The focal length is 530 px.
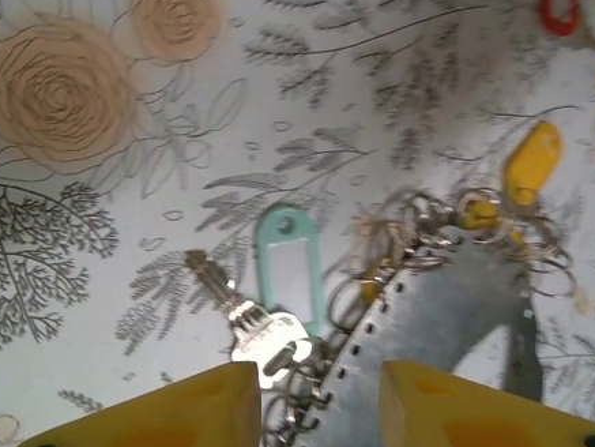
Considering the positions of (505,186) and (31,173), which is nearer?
(31,173)

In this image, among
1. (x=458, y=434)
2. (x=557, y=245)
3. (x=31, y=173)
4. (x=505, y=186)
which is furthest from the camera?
(x=557, y=245)

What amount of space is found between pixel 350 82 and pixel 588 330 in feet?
0.63

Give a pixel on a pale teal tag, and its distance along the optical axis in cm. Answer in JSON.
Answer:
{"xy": [290, 271], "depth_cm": 18.6}

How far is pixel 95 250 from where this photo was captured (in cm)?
15.4

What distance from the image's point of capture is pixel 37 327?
14.8 cm

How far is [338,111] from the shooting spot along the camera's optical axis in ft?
0.63

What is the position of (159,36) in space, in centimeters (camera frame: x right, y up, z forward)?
(-4.2, 5.7, 15.9)

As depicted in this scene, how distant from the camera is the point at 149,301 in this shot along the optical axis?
16.2 centimetres

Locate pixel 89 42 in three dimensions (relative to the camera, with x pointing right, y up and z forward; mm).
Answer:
(-59, 51, 149)

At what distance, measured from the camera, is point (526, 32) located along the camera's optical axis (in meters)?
0.24

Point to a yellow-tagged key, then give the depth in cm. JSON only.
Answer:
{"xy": [531, 162], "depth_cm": 24.8}

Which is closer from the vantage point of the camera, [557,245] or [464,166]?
[464,166]

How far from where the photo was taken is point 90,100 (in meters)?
0.15

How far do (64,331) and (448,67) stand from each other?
17.4 centimetres

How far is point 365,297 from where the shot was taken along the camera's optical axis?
20.3 cm

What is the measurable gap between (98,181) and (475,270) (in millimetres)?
160

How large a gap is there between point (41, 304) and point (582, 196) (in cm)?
25.2

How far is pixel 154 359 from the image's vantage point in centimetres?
16.4

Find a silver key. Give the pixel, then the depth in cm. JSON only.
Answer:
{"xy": [259, 333], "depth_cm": 18.1}
